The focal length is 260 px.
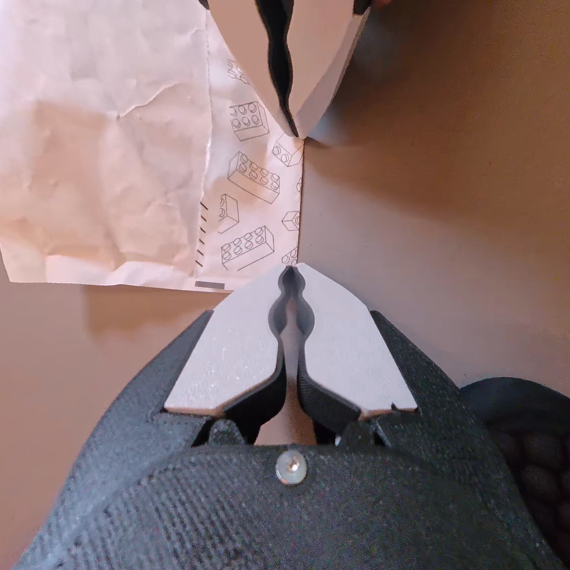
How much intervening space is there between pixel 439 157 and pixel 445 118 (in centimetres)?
1.9

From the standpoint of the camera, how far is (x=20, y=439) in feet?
0.588

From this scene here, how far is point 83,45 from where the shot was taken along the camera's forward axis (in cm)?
12.1

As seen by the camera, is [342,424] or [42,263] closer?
[342,424]

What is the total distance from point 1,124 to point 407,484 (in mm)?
197

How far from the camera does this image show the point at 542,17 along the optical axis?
0.122 metres

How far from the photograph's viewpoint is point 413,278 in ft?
0.448

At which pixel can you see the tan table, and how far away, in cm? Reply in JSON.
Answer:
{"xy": [453, 179], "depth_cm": 13.1}

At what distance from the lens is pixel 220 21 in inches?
4.10

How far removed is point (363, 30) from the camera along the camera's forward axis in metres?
0.135

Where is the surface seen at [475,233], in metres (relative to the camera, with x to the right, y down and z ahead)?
(0.098, -0.026, 0.131)

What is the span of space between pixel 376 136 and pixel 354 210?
0.039 meters

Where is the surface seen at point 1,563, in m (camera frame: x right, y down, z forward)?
(-0.195, 0.193, 0.185)

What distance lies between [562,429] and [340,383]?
4.94 inches

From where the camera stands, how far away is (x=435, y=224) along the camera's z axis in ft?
0.438

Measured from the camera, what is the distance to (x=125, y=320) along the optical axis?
0.164 meters
